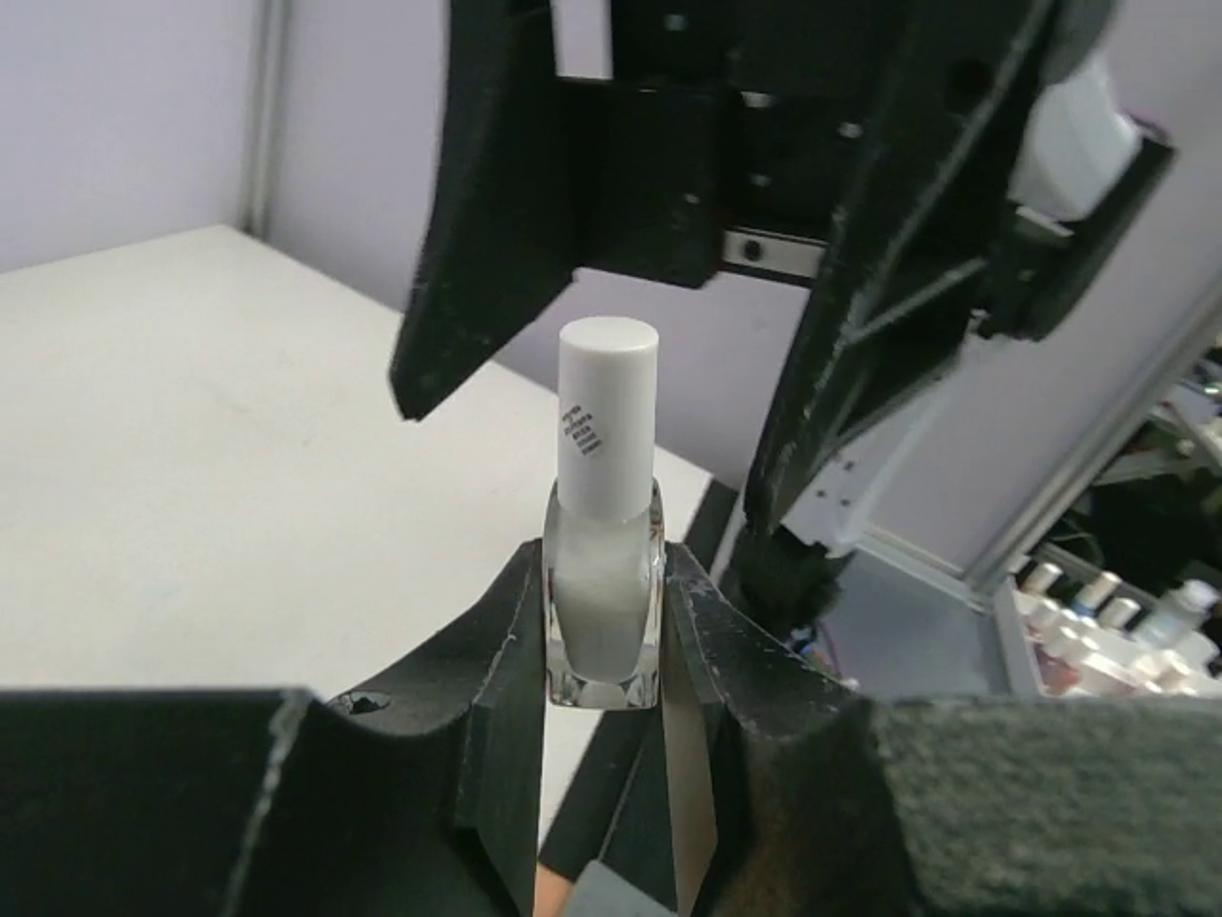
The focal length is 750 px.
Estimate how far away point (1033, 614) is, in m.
0.793
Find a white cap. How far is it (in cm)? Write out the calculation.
Pixel: (608, 354)
Edges: (602, 518), (609, 317)
Apparent span = sqrt((609 - 602)^2 + (518 - 317)^2) = 201 px
Actual span ≈ 3.3 cm
Depth = focal length * actual span / apparent span = 750 * 3.3 / 201 = 12.3 cm
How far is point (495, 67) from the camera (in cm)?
15.4
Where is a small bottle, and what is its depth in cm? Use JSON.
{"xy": [1180, 610], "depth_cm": 81.8}
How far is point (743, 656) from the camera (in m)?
0.090
